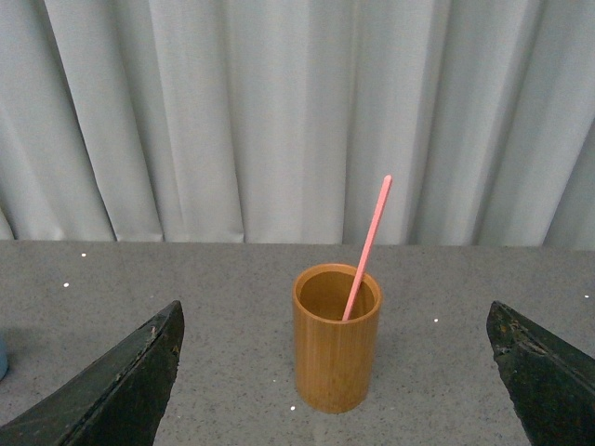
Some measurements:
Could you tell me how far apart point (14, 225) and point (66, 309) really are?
About 28.5 centimetres

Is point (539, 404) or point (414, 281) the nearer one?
Point (539, 404)

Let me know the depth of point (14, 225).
About 66.7 centimetres

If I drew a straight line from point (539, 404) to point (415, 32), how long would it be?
About 50.7 centimetres

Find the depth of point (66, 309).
About 50.1 centimetres

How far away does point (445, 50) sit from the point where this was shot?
About 53.3 centimetres

